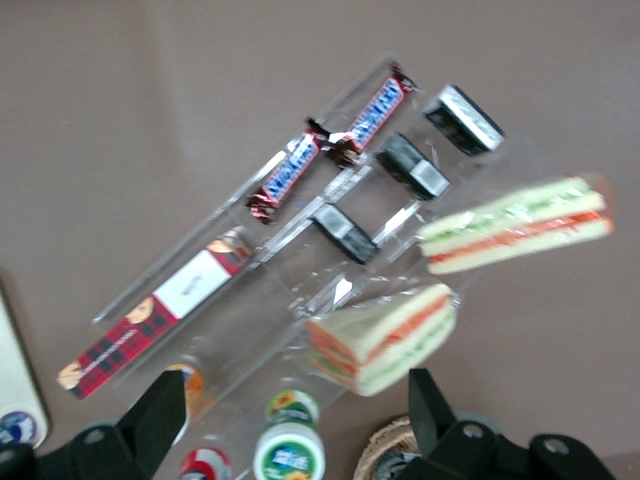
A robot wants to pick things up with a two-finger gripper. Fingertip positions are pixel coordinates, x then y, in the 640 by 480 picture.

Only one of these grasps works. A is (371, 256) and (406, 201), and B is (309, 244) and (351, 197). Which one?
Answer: B

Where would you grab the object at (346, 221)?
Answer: [[326, 249], [359, 214]]

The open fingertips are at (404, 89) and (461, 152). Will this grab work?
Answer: No

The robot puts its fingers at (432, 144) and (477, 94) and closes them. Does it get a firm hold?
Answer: Yes

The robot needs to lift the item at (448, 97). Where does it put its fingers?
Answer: [[433, 91], [489, 153]]

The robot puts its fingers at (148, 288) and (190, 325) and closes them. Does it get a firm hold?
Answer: Yes

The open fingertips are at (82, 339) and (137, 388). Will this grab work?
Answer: No

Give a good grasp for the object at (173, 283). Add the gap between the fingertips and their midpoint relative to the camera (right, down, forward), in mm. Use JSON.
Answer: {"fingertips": [[143, 292], [183, 334]], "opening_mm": 66, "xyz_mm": [-186, 84, 443]}

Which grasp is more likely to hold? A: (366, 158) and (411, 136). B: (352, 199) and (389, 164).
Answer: A

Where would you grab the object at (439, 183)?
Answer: [[384, 194], [432, 145]]

